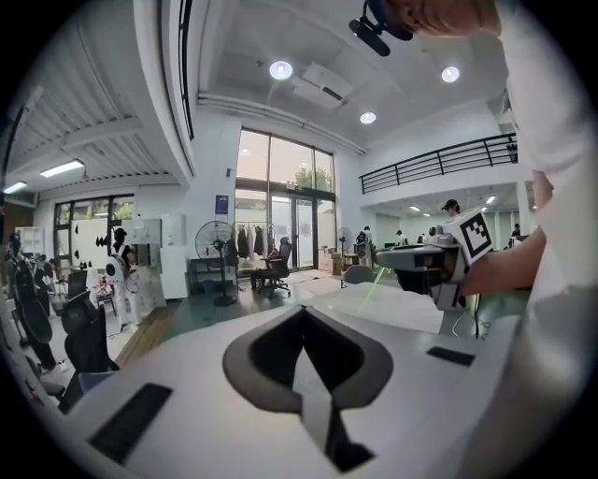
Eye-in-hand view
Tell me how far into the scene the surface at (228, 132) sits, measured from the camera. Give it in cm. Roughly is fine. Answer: 295 cm
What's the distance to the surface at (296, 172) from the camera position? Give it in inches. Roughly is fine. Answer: 171 in
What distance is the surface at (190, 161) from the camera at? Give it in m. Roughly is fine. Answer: 2.07 m
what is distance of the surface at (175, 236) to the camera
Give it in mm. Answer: 2203 mm
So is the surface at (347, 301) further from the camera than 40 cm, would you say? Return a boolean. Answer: true
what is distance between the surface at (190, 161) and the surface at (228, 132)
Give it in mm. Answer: 1606 mm
